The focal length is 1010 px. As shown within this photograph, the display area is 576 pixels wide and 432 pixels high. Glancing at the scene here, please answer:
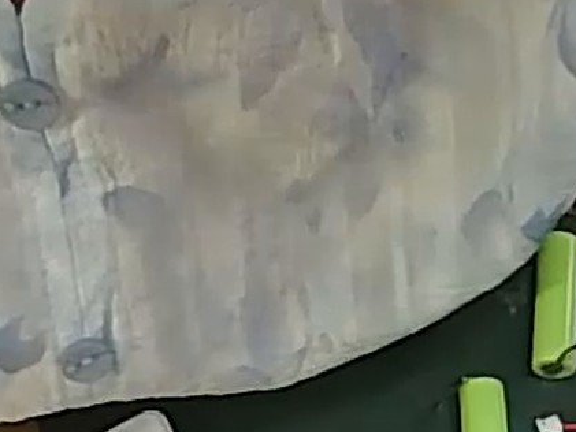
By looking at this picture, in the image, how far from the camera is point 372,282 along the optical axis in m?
0.284

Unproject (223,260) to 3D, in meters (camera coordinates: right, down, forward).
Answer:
(-0.017, 0.012, 0.269)

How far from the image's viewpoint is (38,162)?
0.784ft

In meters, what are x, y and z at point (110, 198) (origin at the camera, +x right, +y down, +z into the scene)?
(-0.043, -0.004, 0.244)

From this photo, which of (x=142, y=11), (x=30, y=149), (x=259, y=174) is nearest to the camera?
(x=142, y=11)

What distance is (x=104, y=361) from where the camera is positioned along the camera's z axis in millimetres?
257

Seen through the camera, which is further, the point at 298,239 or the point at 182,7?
the point at 298,239

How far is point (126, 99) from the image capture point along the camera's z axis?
23.4cm

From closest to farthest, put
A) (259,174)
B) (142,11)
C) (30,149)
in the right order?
(142,11) < (30,149) < (259,174)

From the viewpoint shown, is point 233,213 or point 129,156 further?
point 233,213

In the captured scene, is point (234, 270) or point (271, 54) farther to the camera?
point (234, 270)

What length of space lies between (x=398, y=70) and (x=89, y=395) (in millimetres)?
117

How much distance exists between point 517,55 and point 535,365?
0.116 meters

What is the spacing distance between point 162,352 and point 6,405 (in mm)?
46

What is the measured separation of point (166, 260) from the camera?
258 mm

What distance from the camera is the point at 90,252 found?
0.810ft

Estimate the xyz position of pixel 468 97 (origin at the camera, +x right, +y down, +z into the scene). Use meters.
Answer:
(0.047, -0.030, 0.260)

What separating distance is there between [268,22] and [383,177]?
0.229 feet

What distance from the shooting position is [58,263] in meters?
0.245

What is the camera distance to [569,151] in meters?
0.236

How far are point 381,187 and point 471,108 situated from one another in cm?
3.4

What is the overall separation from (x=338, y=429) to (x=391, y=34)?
0.451ft

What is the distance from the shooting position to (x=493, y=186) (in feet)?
0.871
